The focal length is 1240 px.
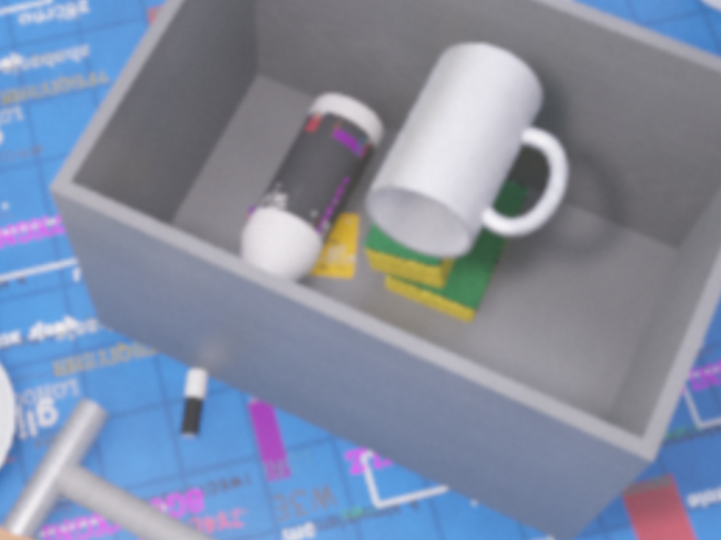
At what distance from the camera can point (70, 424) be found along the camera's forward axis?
0.87 metres

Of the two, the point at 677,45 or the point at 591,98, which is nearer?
the point at 677,45

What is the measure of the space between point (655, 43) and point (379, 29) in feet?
0.66

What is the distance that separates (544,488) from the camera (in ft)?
2.63

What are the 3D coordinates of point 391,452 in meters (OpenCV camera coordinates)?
(0.022, 0.130, 0.882)

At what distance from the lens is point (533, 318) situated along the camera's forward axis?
3.126ft

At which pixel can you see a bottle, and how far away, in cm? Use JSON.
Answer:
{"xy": [310, 187], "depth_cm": 92.2}

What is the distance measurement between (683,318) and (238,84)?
1.335 feet

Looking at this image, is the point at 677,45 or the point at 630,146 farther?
the point at 630,146

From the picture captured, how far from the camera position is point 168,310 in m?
0.83

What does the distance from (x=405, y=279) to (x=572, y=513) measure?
214 millimetres

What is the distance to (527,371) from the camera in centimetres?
93.5

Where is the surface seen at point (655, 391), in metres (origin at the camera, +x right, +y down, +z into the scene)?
(0.169, 0.070, 0.732)

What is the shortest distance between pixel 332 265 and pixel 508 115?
0.774 feet

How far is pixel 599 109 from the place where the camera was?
0.88 m

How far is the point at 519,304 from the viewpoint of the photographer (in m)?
0.96

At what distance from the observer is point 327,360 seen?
2.549 feet
